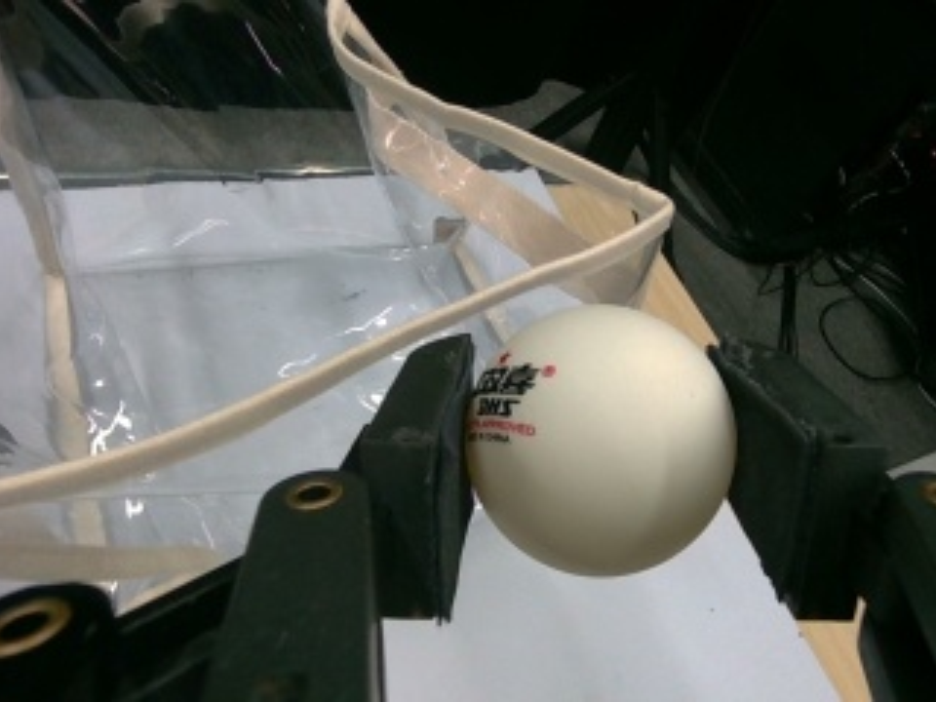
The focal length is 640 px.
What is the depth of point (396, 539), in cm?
7.3
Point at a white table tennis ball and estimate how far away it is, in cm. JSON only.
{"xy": [601, 410], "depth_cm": 8.1}
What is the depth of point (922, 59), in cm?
119.5
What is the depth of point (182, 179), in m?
0.410
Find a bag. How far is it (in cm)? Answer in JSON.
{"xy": [185, 305], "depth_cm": 36.8}
